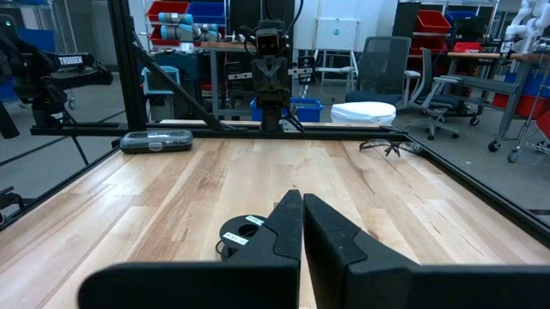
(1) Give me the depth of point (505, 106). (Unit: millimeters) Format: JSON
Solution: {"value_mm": 2996}
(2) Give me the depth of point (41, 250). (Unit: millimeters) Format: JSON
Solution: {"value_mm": 333}
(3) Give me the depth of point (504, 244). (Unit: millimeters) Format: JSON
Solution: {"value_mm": 368}
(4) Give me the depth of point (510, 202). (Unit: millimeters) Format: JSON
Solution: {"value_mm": 435}
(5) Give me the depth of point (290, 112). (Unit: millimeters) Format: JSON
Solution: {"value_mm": 767}
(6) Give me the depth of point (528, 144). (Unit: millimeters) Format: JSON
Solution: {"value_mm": 2675}
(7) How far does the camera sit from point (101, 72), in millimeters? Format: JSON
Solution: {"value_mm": 692}
